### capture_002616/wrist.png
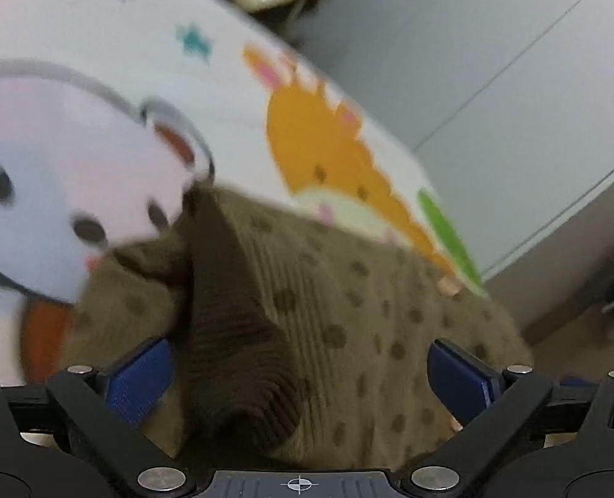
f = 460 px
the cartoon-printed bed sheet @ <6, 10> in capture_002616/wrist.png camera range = 9.6 inches
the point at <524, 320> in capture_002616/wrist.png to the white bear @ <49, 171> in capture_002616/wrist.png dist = 51.4 inches
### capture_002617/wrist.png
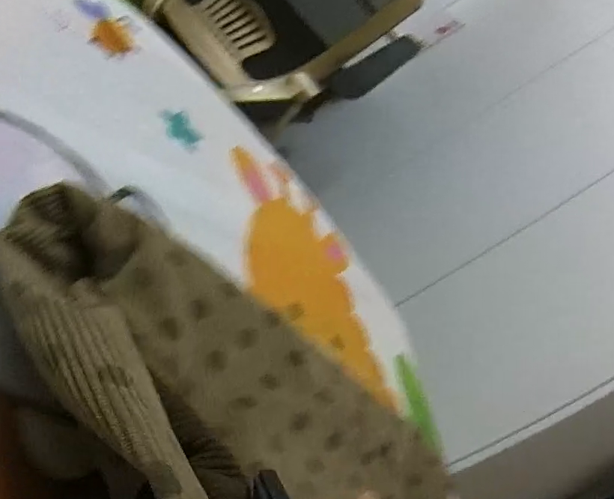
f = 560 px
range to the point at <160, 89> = 18.0 inches
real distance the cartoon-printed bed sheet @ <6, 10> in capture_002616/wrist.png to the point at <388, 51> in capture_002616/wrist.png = 46.8 inches
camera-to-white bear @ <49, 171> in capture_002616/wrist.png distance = 8.2 inches
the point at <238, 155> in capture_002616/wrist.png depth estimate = 13.6 inches
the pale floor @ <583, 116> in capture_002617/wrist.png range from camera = 44.6 inches
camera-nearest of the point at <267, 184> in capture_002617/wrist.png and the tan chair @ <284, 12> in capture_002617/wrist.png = the point at <267, 184> in capture_002617/wrist.png
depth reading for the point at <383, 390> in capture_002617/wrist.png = 20.1 inches
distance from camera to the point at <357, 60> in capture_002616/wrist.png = 53.4 inches
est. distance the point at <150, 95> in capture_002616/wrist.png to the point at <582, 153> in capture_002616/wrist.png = 32.6 inches
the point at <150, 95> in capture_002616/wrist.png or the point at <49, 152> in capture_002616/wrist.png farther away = the point at <150, 95> in capture_002616/wrist.png
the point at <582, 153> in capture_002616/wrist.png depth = 31.6 inches
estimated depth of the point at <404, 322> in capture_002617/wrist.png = 45.2 inches
